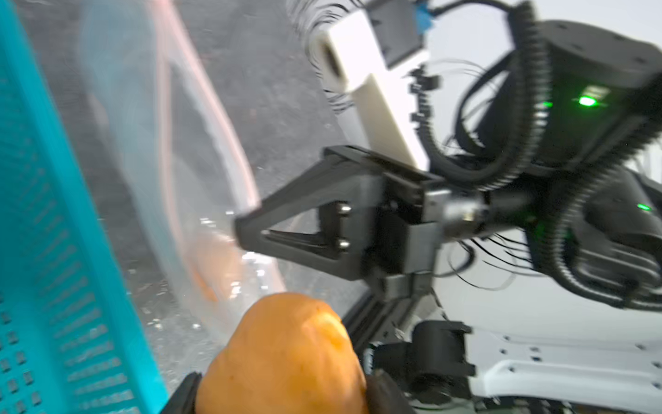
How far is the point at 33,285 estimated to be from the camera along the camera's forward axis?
0.206m

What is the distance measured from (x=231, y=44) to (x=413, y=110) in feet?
1.418

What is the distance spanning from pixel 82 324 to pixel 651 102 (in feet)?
1.083

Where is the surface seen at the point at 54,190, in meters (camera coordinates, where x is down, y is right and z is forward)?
(-0.010, -0.174, 0.172)

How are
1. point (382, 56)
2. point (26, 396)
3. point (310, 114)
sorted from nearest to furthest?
point (382, 56) → point (26, 396) → point (310, 114)

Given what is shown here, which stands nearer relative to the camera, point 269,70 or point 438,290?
point 269,70

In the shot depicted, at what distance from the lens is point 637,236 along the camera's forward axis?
8.35 inches

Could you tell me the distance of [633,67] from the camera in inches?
6.19

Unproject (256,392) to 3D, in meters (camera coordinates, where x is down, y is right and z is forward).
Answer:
(0.043, -0.019, 0.075)

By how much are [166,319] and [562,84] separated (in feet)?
1.099

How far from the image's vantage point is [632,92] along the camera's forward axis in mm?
162

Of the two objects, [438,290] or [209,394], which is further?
[438,290]

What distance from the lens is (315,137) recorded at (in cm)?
59.6

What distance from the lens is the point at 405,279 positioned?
182mm

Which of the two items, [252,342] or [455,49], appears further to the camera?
[455,49]

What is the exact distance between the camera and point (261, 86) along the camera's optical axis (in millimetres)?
522

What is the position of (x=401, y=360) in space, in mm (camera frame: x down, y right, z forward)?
(193, 90, 434)

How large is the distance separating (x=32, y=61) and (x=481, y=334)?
500 millimetres

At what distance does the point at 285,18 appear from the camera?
0.659 metres

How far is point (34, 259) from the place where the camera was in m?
0.197

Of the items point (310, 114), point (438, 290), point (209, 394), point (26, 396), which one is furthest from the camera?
point (438, 290)

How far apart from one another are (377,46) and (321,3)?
675 millimetres

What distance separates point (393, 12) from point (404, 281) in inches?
5.09
